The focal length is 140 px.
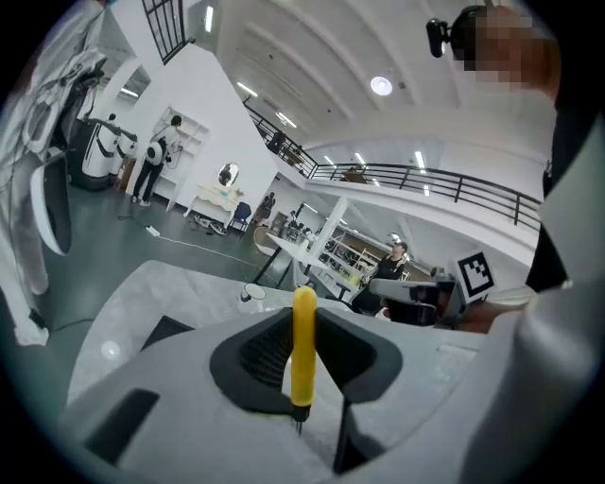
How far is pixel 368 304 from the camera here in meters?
1.596

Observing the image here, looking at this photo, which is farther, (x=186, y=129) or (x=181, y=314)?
(x=186, y=129)

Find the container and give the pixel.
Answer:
(166, 330)

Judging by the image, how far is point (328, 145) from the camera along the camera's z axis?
6149mm

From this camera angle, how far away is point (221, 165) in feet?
9.342

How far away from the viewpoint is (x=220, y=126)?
2.446 m

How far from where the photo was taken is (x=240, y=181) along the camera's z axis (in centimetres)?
325.0

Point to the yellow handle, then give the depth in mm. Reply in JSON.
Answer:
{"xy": [302, 349], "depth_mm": 86}

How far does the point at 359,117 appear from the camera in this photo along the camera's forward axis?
4810 mm

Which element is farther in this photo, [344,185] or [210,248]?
[344,185]

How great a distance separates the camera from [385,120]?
3902 millimetres

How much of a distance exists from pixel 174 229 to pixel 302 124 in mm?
8234

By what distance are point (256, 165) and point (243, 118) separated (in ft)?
3.982

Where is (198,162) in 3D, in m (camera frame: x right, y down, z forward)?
(-2.312, -1.666, 2.517)

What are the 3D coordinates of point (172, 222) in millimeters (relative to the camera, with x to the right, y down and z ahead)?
(-2330, -263, 2022)

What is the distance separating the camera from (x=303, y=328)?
3.56 inches

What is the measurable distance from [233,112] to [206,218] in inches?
102.21

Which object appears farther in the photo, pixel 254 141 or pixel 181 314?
pixel 254 141

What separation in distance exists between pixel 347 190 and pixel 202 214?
155.87 inches
